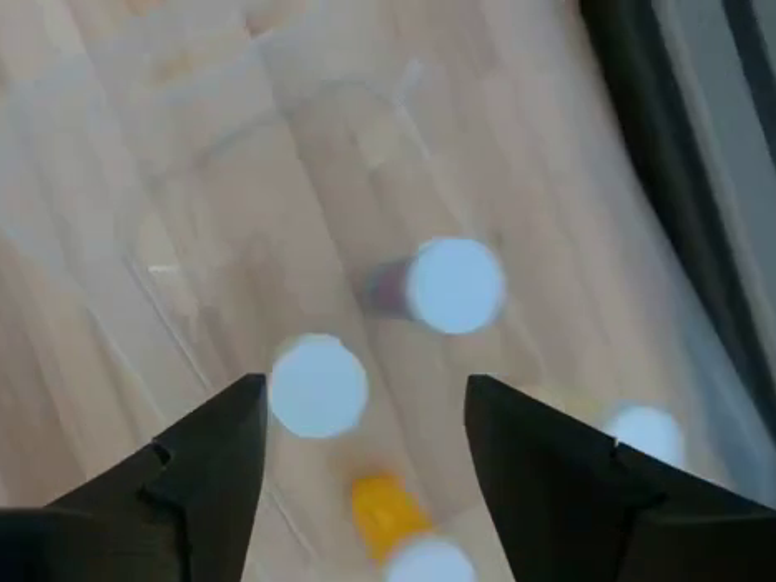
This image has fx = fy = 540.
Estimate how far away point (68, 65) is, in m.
0.20
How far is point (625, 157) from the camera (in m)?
0.23
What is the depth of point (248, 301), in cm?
20.7
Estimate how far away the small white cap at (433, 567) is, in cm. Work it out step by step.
Actual size: about 2.9 cm
Edges: (386, 567), (472, 567)
Size in pixels = 472 - 386 = 86 px
Depth = focal length * actual size / size in pixels = 540 * 2.9 / 86 = 18.2 cm
